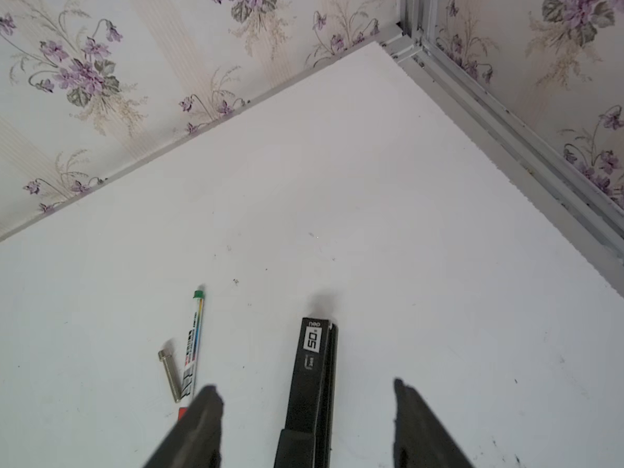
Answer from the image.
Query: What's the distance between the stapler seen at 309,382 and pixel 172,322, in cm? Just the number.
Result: 16.7
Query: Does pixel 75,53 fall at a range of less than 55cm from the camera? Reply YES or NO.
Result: YES
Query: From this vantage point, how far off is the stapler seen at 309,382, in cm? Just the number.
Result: 28.3
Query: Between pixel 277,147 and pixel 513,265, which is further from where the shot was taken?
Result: pixel 277,147
